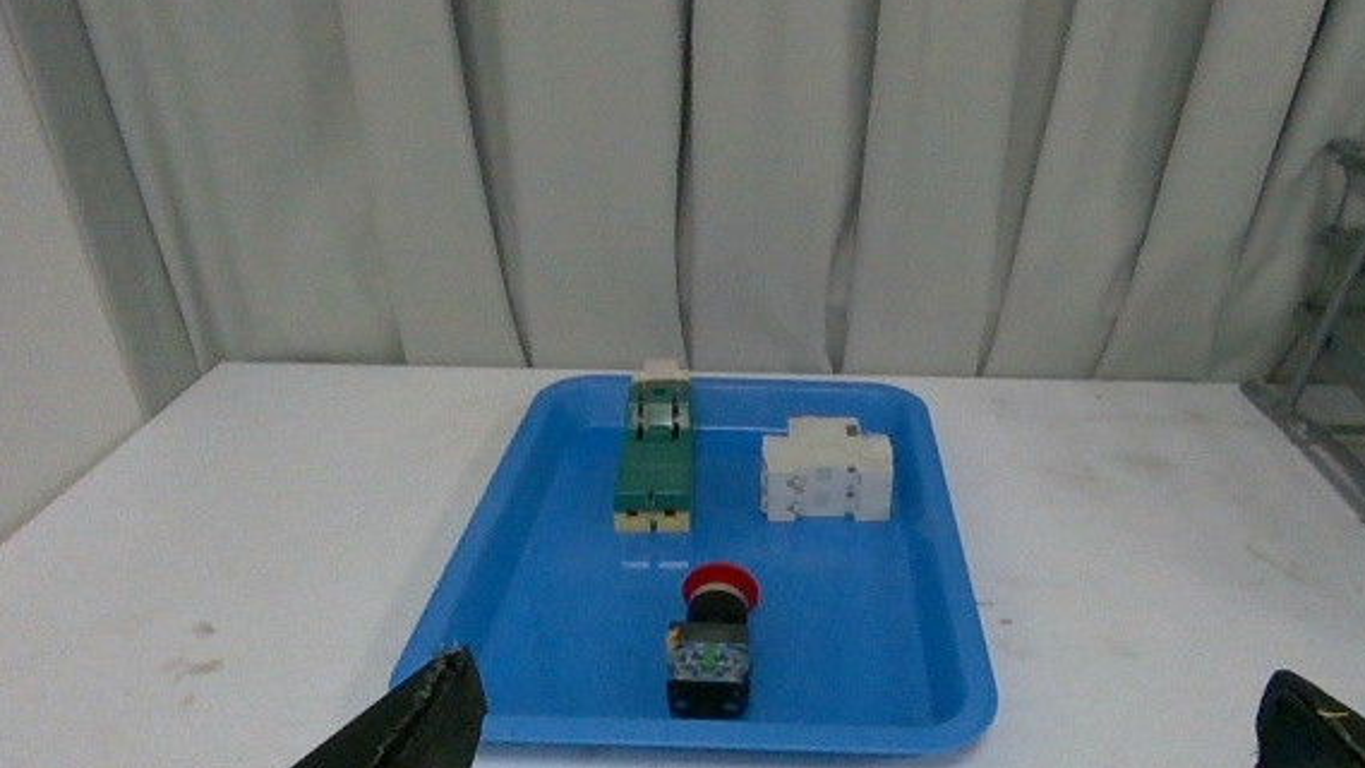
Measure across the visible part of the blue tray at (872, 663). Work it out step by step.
True size ≈ 26.1 cm
Opposite edges: (453, 556), (966, 571)
Size in pixels = sqrt((966 - 453)^2 + (571 - 556)^2) = 513 px
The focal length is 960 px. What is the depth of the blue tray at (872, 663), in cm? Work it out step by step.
Depth = focal length * true size / size in pixels = 960 * 26.1 / 513 = 48.8 cm
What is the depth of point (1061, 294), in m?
0.69
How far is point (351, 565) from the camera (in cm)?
53.3
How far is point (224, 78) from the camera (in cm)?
60.4
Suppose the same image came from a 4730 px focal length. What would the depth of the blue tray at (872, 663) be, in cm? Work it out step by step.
Depth = focal length * true size / size in pixels = 4730 * 26.1 / 513 = 240.6 cm
